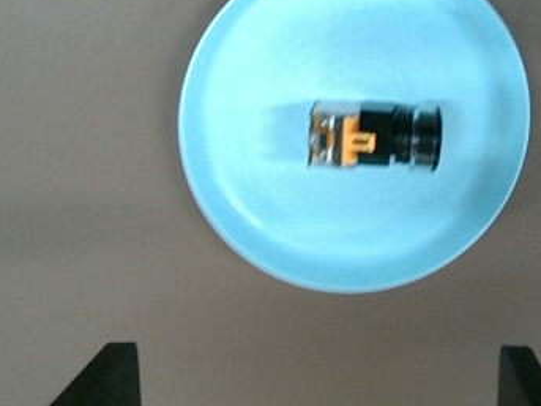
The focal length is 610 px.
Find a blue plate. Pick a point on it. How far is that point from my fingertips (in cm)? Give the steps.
Where the fingertips would meet: pixel (318, 378), depth ≈ 16.4 cm
Blue plate: pixel (346, 22), depth ≈ 32.4 cm
Ahead = object depth - fingertip depth = 32.4 - 16.4 = 16.0 cm
Right of the fingertips ≈ 0.5 cm
Down from the fingertips ≈ -12.8 cm
Distance = sqrt(ahead^2 + right^2 + down^2) = sqrt(16.0^2 + 0.5^2 + (-12.8)^2) = 20.5 cm
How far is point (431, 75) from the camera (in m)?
0.336
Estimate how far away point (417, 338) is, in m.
0.382
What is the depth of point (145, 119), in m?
0.328
